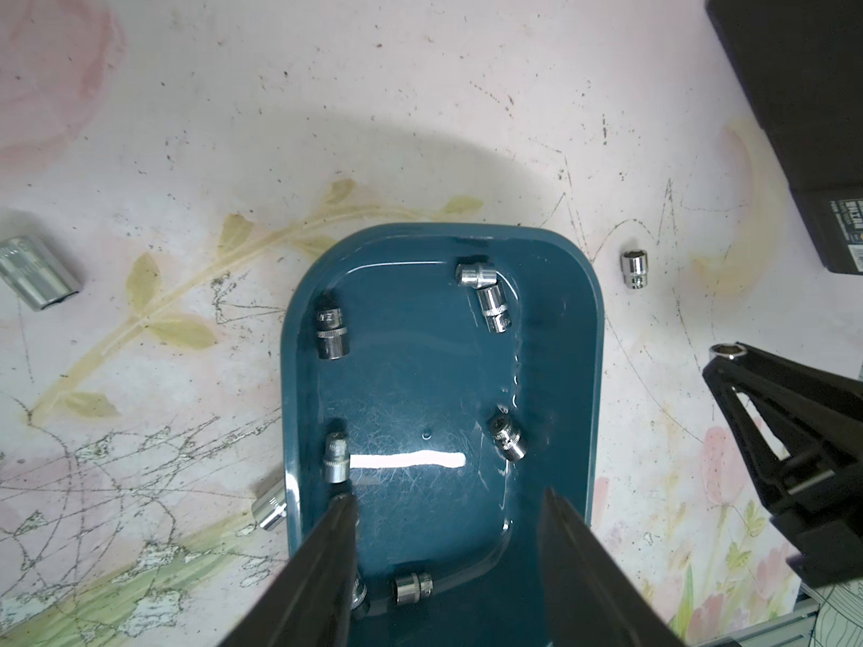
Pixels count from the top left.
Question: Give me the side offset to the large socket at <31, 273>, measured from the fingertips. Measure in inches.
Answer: 6.7 inches left

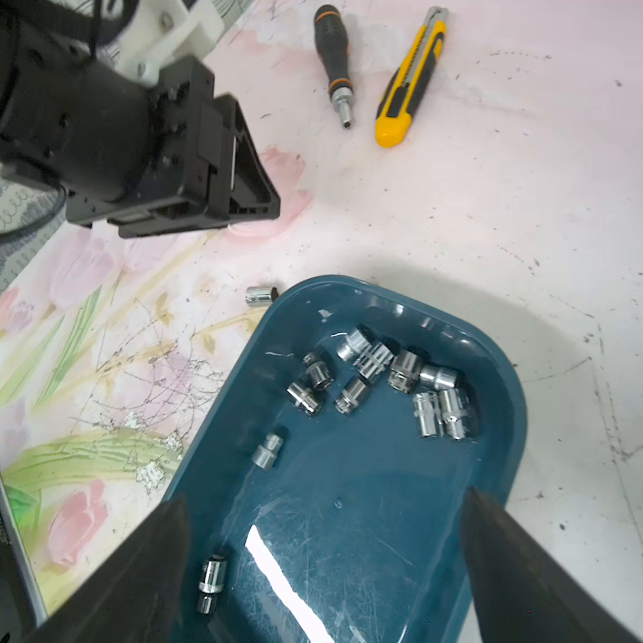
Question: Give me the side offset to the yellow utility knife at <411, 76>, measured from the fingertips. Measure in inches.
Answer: 3.3 inches right

